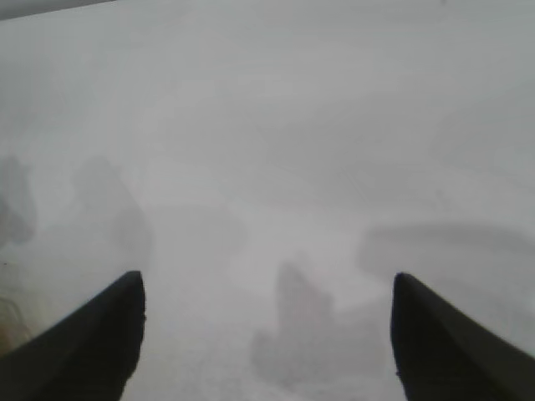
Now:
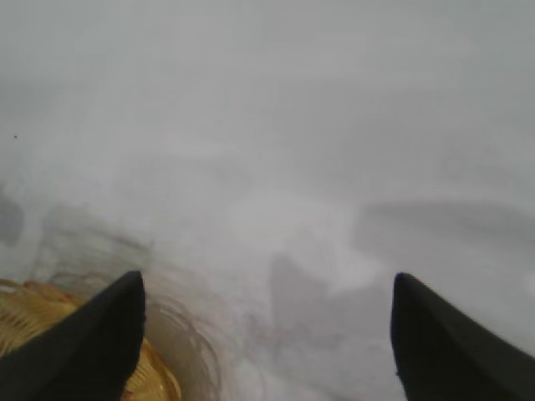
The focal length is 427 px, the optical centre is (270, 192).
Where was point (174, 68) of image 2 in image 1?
[146, 144]
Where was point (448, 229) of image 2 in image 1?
[415, 270]
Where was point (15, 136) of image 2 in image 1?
out of view
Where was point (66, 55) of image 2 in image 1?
[44, 141]
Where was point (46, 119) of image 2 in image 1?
[28, 204]
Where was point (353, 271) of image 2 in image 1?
[332, 322]
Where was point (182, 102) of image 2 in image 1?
[156, 174]
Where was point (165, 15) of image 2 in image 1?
[134, 96]
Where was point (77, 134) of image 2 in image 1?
[58, 215]
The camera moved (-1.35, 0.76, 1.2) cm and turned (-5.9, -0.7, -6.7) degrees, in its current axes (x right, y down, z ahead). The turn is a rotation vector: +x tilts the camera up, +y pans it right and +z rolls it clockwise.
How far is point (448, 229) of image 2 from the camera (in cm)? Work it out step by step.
Same point in image 1: (415, 270)
Lens distortion: small
With the camera's turn undone = (415, 270) rotated by (5.9, 0.7, 6.7) degrees = (411, 242)
Shift in x = 411 - 448 = -37 px
Pixels from centre = 411 - 270 = 141 px
Depth = (focal length × move right - pixels from centre × move ahead) / shift = (427 × (-1.35) - 141 × 1.2) / (-37) = (-576.45 - 169.2) / (-37) = -745.65 / (-37) = 20.2 cm
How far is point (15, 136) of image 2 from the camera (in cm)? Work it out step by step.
Same point in image 1: out of view, so can't triangulate
Estimated depth ≈ 32.9 cm
